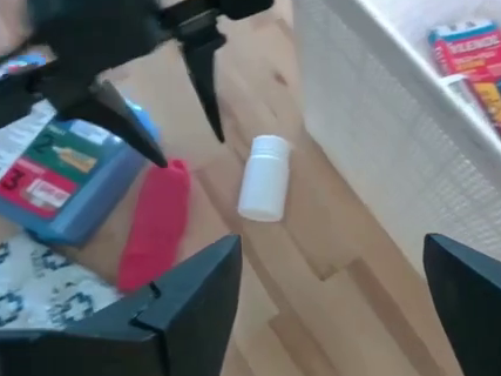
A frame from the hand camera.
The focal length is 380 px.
Question: How wide does the hand have to open to take the small white bottle located at (268, 166)?
Answer: 0.04 meters

Question: What's the biggest dimension of the small white bottle located at (268, 166)?
a. 0.08 meters b. 0.04 meters
Answer: a. 0.08 meters

